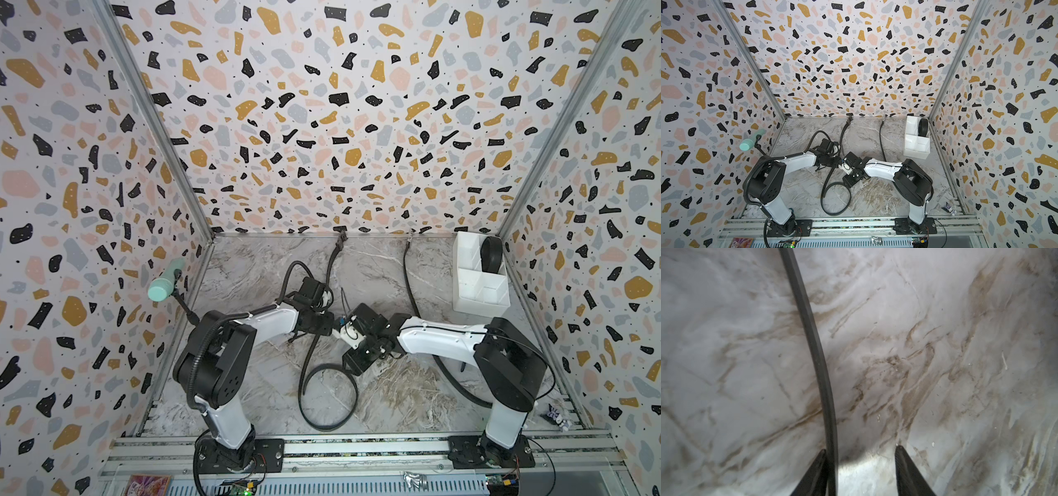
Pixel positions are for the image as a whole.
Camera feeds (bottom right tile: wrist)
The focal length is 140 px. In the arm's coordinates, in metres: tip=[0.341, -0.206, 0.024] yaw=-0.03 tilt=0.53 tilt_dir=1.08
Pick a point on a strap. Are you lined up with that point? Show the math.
Strap: at (811, 334)
Spot straight below the gripper: (854, 450)
Error right in the picture ≈ -0.029 m
Error up in the picture ≈ 0.077 m
Picture right, in the arm's axes = (cos(yaw), sin(yaw)) = (cos(-0.03), sin(-0.03)) = (1.000, -0.030)
Picture up, in the arm's axes = (-sin(yaw), cos(yaw)) = (0.030, 1.000)
Move = error right × picture right + error up × picture up = -0.029 × (1.000, -0.030) + 0.077 × (0.030, 1.000) = (-0.027, 0.078) m
New position = tip + move = (0.341, -0.206) + (-0.027, 0.078) = (0.314, -0.128) m
Length of the move = √((-0.027)² + 0.078²) = 0.083 m
Lined up (within 0.02 m)? 0.083 ≥ 0.02, so no
